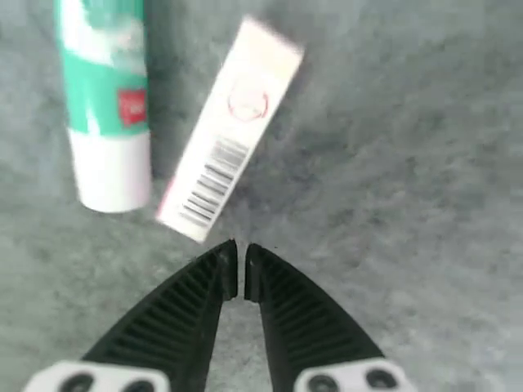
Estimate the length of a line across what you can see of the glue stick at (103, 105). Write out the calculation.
Real size ~ 2.1 cm
Edges: (67, 107), (146, 103)
Size in pixels = sqrt((146 - 67)**2 + (107 - 103)**2) = 79 px
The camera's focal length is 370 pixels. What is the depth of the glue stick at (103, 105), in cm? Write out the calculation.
Depth = focal length * real size / size in pixels = 370 * 2.1 / 79 = 9.8 cm
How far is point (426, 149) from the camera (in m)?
0.113
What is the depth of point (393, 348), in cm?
15.0
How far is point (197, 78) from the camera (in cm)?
10.6
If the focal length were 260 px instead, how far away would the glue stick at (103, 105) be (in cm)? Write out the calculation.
Depth = focal length * real size / size in pixels = 260 * 2.1 / 79 = 6.9 cm
